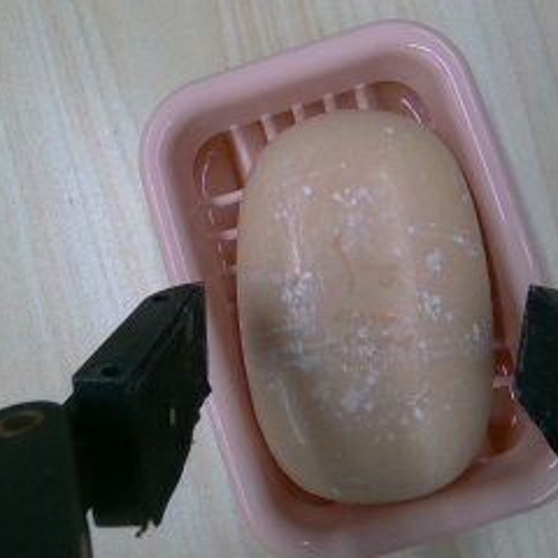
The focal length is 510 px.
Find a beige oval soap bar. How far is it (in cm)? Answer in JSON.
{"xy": [366, 303], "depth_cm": 10.8}
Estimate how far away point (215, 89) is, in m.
0.12
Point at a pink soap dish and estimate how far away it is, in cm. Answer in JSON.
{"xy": [387, 66], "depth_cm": 12.6}
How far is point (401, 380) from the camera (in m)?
0.11
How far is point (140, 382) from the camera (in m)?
0.07
